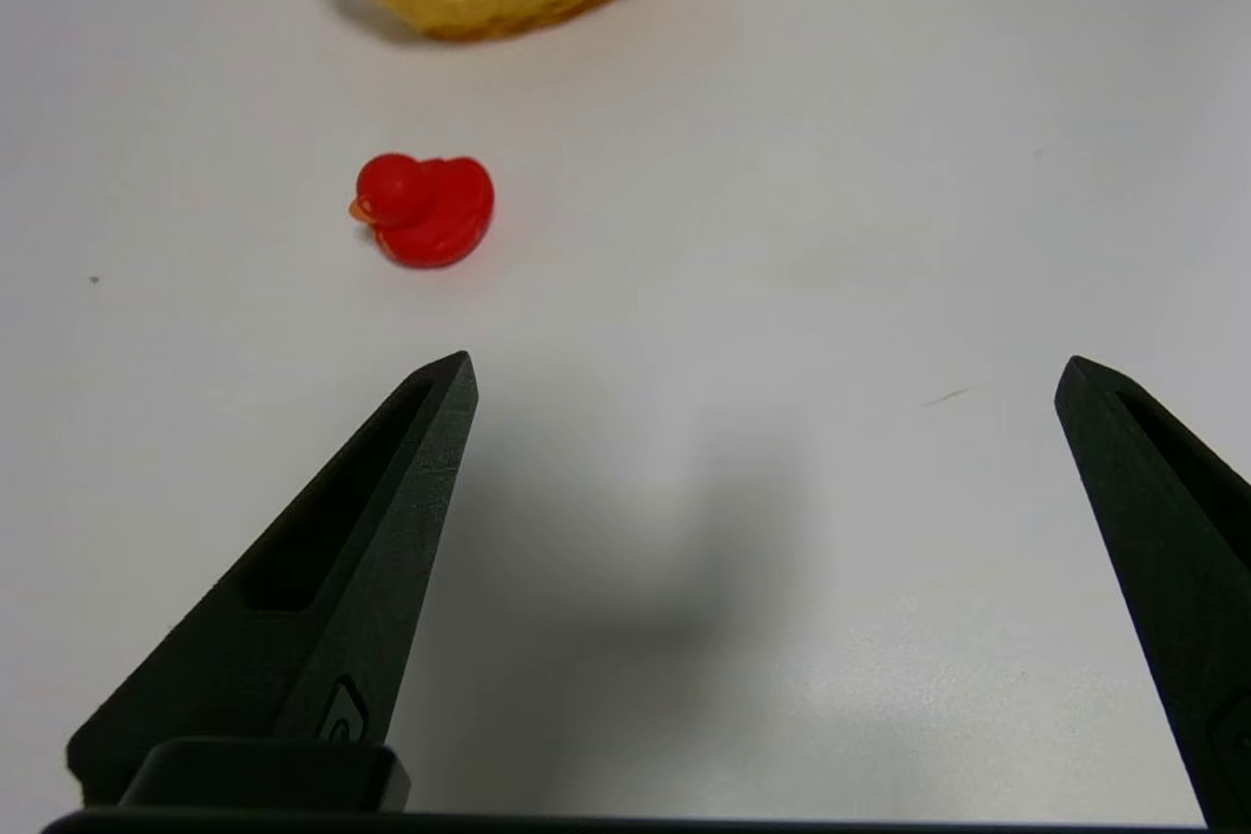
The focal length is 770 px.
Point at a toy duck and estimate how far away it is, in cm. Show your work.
Position in the image: (422, 202)
Edges: (350, 207), (490, 216)
Size in pixels = sqrt((490 - 350)**2 + (216 - 207)**2) = 140 px
Real size ~ 5.0 cm
Distance from the camera = focal length * real size / size in pixels = 770 * 5.0 / 140 = 27.5 cm
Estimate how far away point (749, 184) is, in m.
0.33
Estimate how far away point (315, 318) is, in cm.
29.7
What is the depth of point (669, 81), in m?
0.35
